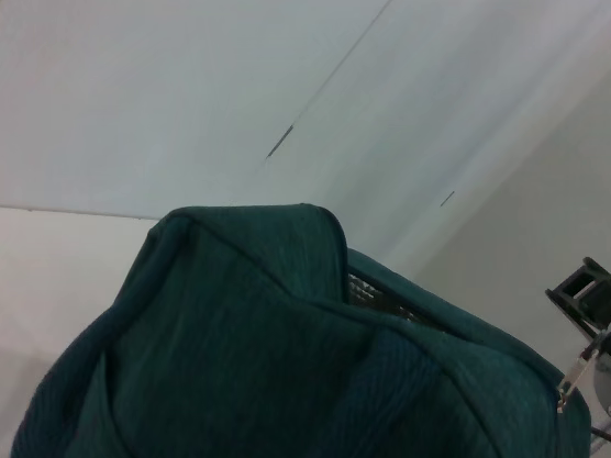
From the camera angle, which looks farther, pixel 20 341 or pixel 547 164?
pixel 547 164

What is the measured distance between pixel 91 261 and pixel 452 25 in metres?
0.53

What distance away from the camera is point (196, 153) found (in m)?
0.64

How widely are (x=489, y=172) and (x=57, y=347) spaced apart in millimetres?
1281

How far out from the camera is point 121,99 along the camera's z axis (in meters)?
0.52

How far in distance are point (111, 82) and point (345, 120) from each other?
0.37m

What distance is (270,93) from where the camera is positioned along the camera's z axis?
2.153ft

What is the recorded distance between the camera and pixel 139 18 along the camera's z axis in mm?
470

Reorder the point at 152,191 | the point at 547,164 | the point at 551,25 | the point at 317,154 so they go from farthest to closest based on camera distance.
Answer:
the point at 547,164
the point at 551,25
the point at 317,154
the point at 152,191

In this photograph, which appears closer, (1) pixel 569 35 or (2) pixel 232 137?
(2) pixel 232 137

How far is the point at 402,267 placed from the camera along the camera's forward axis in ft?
5.35

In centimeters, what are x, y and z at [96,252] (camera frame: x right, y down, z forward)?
(-17.4, 1.9, 56.0)

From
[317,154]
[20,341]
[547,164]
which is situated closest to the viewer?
[20,341]

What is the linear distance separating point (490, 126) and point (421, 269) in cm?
63.4

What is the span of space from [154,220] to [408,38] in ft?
1.17

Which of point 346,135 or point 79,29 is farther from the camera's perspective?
point 346,135

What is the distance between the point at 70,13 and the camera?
42.8 cm

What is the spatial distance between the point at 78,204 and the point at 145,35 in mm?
169

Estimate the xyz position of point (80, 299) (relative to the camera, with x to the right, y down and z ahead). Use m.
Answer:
(-0.165, 0.052, 0.495)

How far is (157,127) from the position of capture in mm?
573

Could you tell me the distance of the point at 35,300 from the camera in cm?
45.9

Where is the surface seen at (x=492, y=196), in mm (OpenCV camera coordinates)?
(493, -87, 1773)

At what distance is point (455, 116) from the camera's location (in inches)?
42.96
